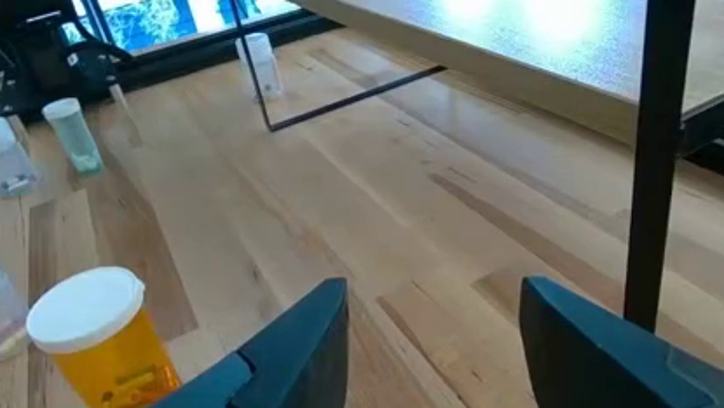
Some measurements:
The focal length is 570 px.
**Camera-wise, point [149, 138] or point [253, 319], which is closer?**
point [253, 319]

**Camera-wise, point [672, 304] or point [505, 251], which is closer?**
point [672, 304]

**Camera-wise, point [602, 204] or point [274, 218], which is closer?**
point [602, 204]

**What's the depth of point [304, 218] in this frame? I need it in m. A rough figure will do.**
0.39 m

**Please compute the straight-line distance between point [505, 251] and point [253, 319]. I need it in m. A rough figure will do.**
0.14 m

**Give the 3D distance separating point [149, 138] and point [672, 304]. I need it in m. A rough figure will do.**
0.47 m

